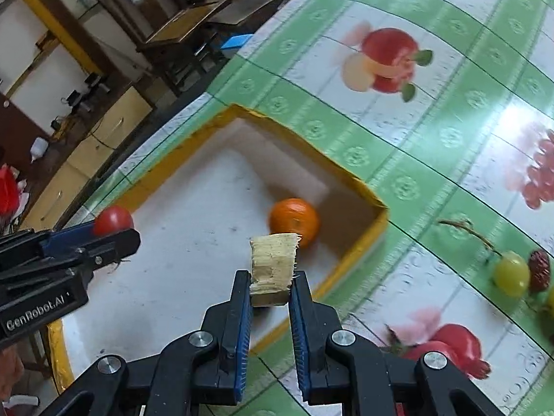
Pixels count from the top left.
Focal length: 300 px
Question: The tomato located at (114, 220) is where the pale sugarcane chunk located at (272, 268) needs to go. Does it have to move closer to the camera or farther from the camera?
(a) closer (b) farther
Answer: (b) farther

Question: The tomato located at (114, 220) is the destination. Which way should the pale sugarcane chunk located at (272, 268) be pushed: left or right?
(a) right (b) left
Answer: (b) left

Question: width of the pale sugarcane chunk located at (272, 268) more than 3 cm?
(a) Yes (b) No
Answer: (b) No

